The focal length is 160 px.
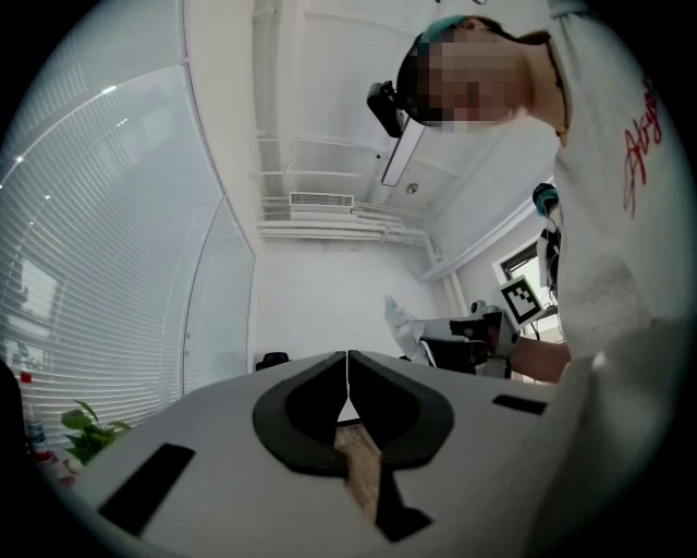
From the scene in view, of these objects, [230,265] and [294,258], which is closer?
[230,265]

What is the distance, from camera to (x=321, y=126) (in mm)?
1575

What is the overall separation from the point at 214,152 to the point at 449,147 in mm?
2725

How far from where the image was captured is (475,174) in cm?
183.8

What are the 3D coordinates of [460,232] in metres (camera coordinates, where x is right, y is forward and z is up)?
(1.766, 2.213, 0.689)

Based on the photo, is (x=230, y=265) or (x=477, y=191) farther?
(x=477, y=191)

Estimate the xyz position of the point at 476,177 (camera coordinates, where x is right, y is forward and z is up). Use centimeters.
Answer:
(192.4, 183.1, 148.2)

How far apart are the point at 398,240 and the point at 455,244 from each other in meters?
0.944

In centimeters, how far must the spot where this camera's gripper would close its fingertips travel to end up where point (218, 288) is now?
151.2

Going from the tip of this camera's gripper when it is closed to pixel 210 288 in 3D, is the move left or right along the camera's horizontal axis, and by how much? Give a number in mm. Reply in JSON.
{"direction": "left", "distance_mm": 1057}

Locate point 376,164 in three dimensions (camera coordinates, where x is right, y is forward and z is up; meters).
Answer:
(0.424, 2.060, 1.618)

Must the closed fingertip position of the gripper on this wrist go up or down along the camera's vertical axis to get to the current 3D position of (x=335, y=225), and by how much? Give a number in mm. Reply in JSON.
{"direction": "up", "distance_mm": 807}

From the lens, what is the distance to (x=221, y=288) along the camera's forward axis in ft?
3.996

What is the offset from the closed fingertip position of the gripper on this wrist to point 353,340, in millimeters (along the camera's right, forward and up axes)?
(84, 2049, -822)

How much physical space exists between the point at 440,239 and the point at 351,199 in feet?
5.556

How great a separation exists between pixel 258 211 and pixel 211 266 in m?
1.316

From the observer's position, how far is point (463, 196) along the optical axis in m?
2.100

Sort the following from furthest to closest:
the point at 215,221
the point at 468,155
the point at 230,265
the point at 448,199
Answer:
the point at 448,199, the point at 468,155, the point at 230,265, the point at 215,221

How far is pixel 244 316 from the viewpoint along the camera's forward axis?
168.1cm

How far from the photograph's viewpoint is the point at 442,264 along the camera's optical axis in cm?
225.0

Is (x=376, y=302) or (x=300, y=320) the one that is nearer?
(x=300, y=320)

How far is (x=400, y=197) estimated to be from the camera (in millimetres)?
2535

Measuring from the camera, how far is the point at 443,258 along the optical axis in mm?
2460

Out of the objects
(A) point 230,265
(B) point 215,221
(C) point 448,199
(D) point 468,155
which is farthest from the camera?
(C) point 448,199

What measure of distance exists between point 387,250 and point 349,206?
1.184 m

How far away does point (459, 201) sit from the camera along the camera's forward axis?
2192 mm

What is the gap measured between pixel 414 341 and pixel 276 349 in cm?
211.5
